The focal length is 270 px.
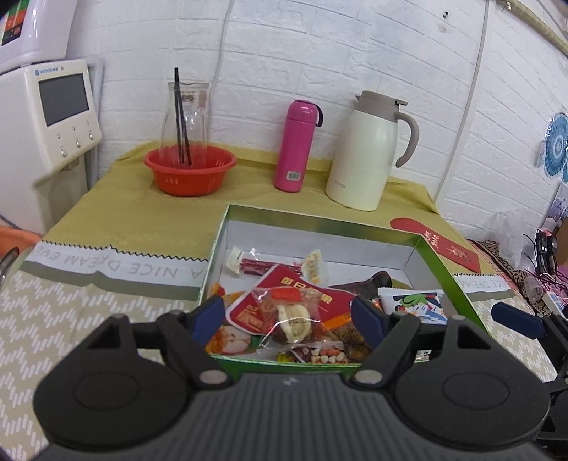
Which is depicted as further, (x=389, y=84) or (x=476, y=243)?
(x=476, y=243)

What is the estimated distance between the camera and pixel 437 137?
0.624 meters

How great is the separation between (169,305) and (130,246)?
123 mm

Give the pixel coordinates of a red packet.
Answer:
(284, 281)

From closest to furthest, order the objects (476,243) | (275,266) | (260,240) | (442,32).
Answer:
(275,266) < (260,240) < (442,32) < (476,243)

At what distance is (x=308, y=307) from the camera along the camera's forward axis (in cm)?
22.4

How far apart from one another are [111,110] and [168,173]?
29.6 centimetres

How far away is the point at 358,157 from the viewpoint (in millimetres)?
523

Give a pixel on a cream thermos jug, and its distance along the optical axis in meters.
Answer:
(369, 153), 0.512 meters

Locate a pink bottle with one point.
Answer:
(296, 142)

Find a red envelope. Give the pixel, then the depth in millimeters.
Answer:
(447,248), 503 millimeters

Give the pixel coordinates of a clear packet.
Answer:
(295,317)

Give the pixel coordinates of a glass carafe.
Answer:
(185, 117)

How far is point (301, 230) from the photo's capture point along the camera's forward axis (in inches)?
13.47

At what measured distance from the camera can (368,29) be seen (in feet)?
1.490

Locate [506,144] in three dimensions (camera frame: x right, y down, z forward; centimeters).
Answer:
(73.8, -31.5, 64.8)

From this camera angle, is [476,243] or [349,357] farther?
[476,243]

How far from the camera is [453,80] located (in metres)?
0.531

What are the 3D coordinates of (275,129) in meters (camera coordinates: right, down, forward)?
(-0.040, -0.245, 0.572)

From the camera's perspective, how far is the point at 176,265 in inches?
11.94

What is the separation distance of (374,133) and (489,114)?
19.04 inches

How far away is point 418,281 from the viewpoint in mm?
347

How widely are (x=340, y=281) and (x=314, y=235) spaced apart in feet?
0.228
